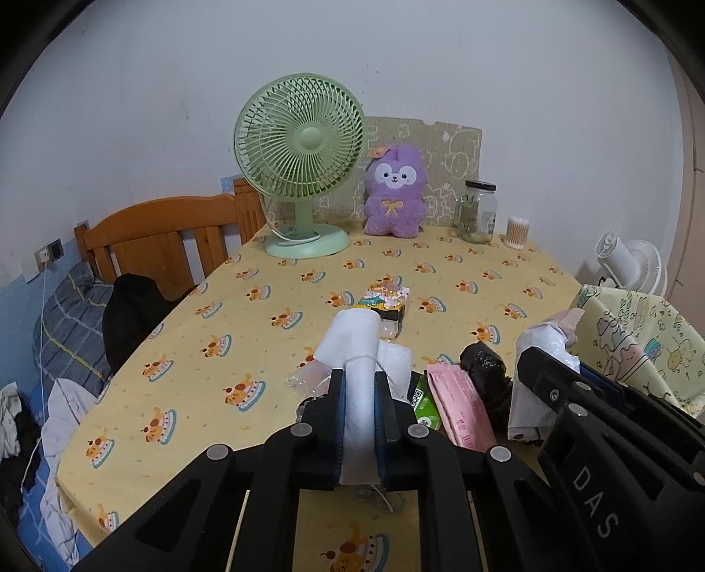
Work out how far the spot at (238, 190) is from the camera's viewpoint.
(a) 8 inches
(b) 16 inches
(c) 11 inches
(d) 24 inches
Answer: d
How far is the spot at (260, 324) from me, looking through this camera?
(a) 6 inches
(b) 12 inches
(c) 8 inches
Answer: b
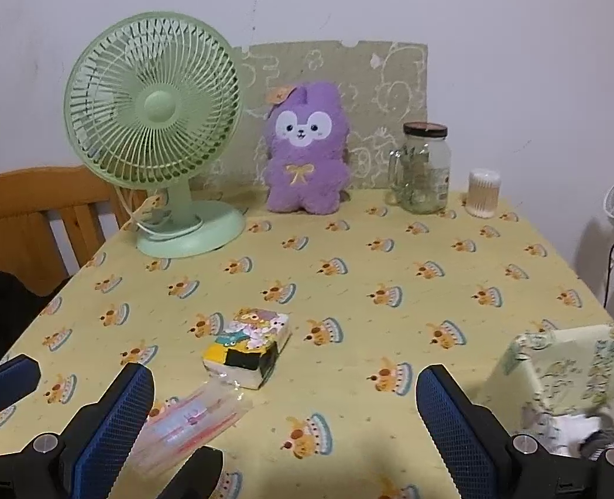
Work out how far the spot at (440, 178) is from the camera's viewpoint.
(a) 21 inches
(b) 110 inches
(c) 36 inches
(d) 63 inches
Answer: a
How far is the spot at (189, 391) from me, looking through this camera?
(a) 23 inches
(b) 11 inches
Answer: b
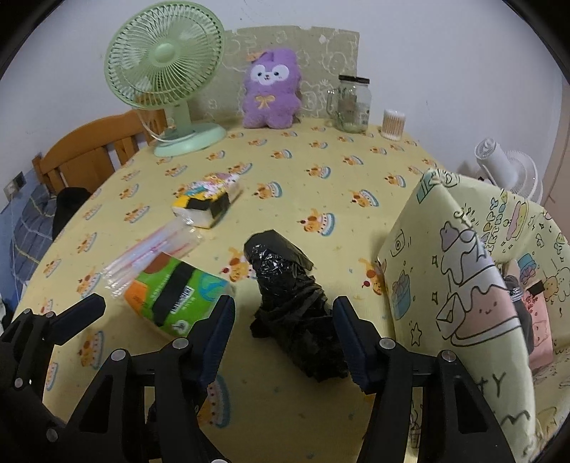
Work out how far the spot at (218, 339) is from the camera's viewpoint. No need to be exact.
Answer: 3 inches
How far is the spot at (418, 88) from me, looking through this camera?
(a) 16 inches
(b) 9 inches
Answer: a
